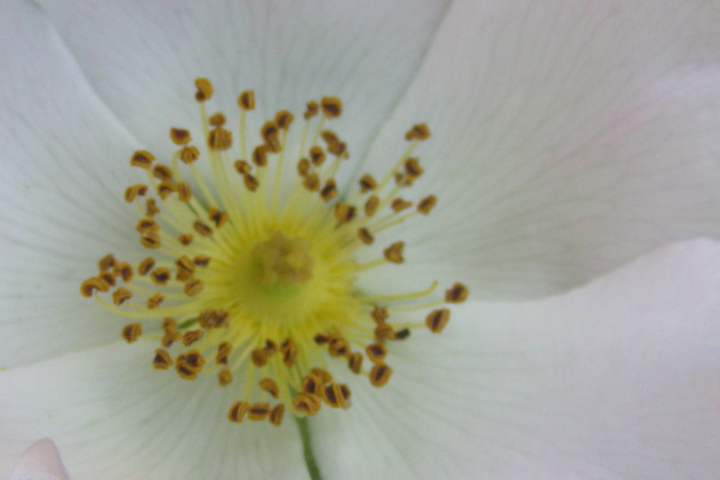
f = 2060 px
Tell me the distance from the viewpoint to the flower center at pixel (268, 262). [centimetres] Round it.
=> Approximately 11cm
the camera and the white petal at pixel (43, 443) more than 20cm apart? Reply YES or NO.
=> NO
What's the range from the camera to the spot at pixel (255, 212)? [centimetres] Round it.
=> Approximately 11cm
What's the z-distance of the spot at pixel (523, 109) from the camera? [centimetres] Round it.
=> Approximately 10cm
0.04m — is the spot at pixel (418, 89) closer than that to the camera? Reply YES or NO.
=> NO
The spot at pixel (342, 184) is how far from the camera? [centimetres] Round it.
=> Approximately 11cm
